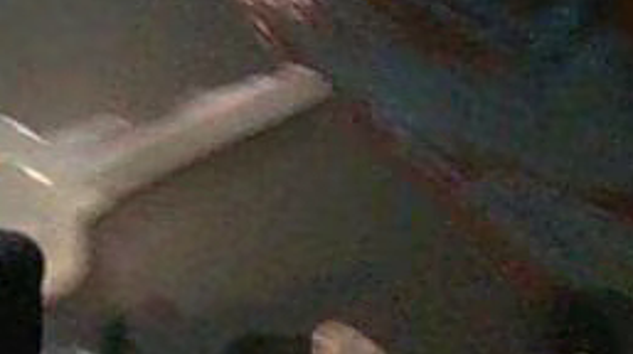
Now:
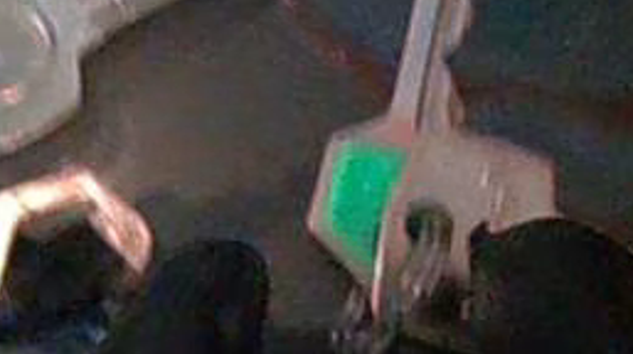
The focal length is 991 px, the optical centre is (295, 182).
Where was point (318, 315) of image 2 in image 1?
moved
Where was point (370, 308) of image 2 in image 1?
moved
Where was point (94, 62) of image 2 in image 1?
[97, 218]
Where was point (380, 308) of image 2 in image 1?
moved
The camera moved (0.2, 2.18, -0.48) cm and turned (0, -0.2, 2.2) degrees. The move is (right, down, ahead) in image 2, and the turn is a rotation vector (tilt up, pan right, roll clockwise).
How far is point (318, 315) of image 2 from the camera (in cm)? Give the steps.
Same point in image 1: it moved, so can't triangulate
Depth by eye ~ 12.1 cm
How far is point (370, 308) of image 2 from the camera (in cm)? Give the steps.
Same point in image 1: it moved, so can't triangulate
Depth by eye ~ 11.8 cm
